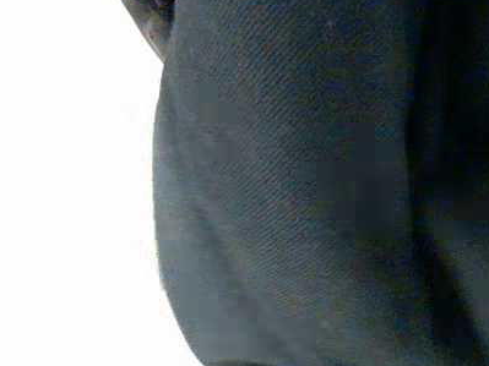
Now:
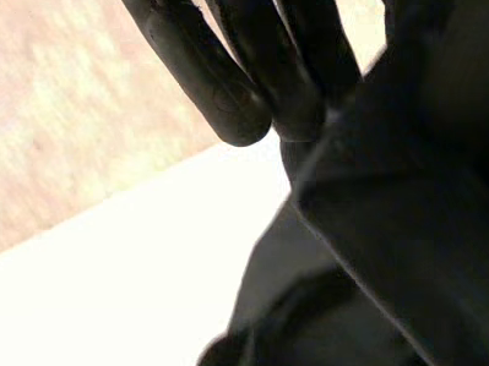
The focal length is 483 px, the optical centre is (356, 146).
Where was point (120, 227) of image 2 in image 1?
[155, 337]
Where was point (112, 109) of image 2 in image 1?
[142, 214]
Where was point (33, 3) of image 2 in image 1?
[51, 133]
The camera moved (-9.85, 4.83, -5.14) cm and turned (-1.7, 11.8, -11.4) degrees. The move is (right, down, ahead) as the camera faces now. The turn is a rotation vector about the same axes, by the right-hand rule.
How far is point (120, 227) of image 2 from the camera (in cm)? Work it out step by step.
In image 1: (155, 337)
Lens distortion: small
Corrected for the turn = (155, 337) rotated by (1.7, -11.8, 11.4) degrees = (-9, 285)
Shift in x = -9 - 120 = -129 px
Pixels from centre = -9 - 356 = -365 px
Depth = (focal length * move right - pixels from centre * move ahead) / shift = (483 * (-9.85) - (-365) * (-5.14)) / (-129) = (-4757.55 - 1876.1) / (-129) = -6633.65 / (-129) = 51.4 cm
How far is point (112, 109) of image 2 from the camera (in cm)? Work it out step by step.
In image 1: (142, 214)
Lens distortion: small
Corrected for the turn = (142, 214) rotated by (1.7, -11.8, 11.4) degrees = (1, 147)
Shift in x = 1 - 112 = -111 px
Pixels from centre = 1 - 356 = -355 px
Depth = (focal length * move right - pixels from centre * move ahead) / shift = (483 * (-9.85) - (-355) * (-5.14)) / (-111) = (-4757.55 - 1824.7) / (-111) = -6582.25 / (-111) = 59.3 cm
